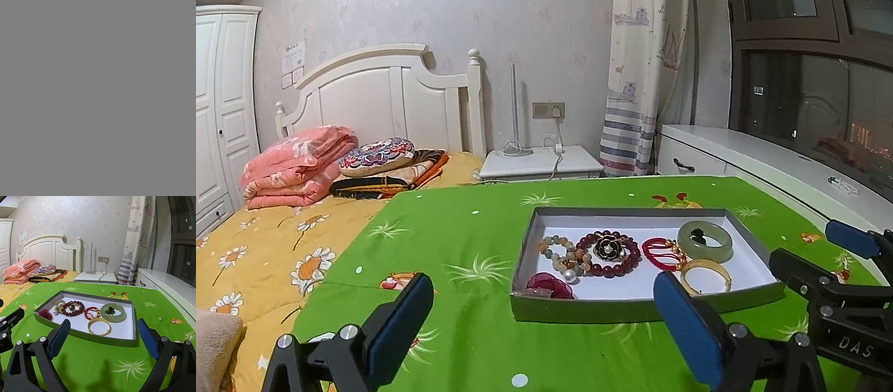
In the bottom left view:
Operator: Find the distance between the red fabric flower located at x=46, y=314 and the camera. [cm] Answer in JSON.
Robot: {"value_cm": 25.1}
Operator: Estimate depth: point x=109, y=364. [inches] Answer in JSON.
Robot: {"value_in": 5.9}
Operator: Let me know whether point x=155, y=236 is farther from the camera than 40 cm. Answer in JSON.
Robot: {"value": true}
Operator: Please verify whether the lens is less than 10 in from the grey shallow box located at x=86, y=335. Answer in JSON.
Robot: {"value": true}
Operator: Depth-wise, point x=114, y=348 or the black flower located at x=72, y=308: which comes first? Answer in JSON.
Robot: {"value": "point x=114, y=348"}
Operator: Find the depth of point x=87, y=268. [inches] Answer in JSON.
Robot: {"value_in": 57.6}
